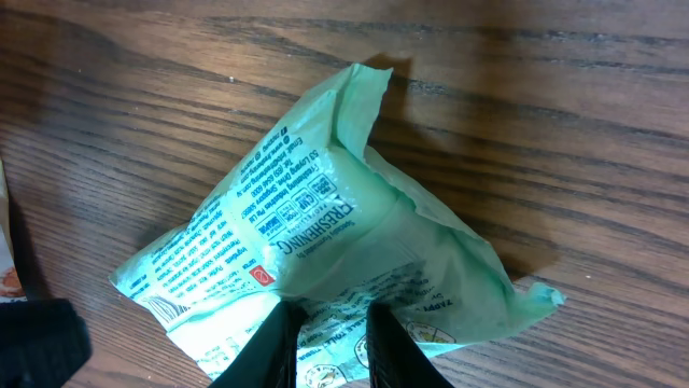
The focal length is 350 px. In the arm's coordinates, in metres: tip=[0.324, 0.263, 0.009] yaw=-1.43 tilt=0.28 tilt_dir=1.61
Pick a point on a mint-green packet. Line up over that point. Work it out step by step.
Mint-green packet: pixel (319, 231)
Spot straight below the gripper: (340, 320)
Error right in the picture ≈ -0.001 m
Error up in the picture ≈ 0.034 m
Picture right, in the arm's axes = (cos(yaw), sin(yaw)) = (cos(-1.43), sin(-1.43)) = (0.140, -0.990)
Picture up, in the arm's axes = (-sin(yaw), cos(yaw)) = (0.990, 0.140)
Move = error right · picture right + error up · picture up = -0.001 · (0.140, -0.990) + 0.034 · (0.990, 0.140) = (0.034, 0.006) m
Goal = tip + move = (0.324, 0.263) + (0.034, 0.006) = (0.358, 0.269) m
Length of the move = √(0.034² + 0.006²) = 0.035 m
Lined up before the move (within 0.02 m)? 0.035 ≥ 0.02, so no
